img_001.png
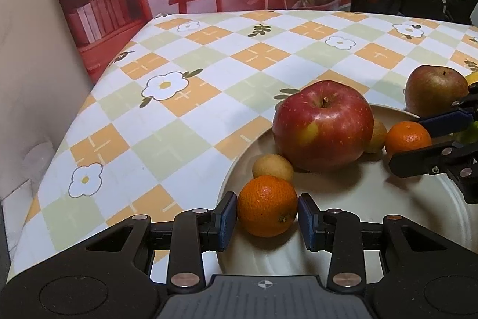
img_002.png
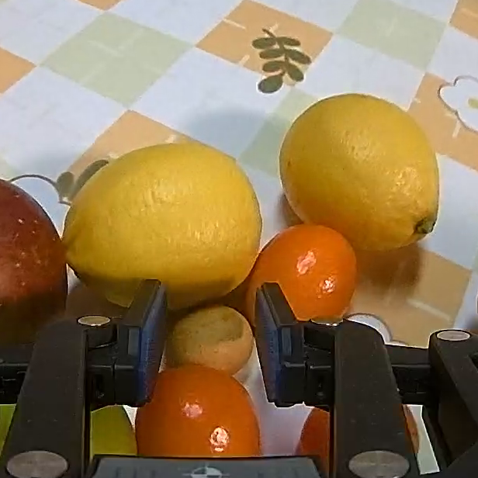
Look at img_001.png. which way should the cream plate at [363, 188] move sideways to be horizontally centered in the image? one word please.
Left
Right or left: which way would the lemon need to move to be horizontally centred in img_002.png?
Left
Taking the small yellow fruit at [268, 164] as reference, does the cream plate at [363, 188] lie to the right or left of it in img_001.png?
Right
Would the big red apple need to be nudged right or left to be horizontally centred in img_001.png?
Left
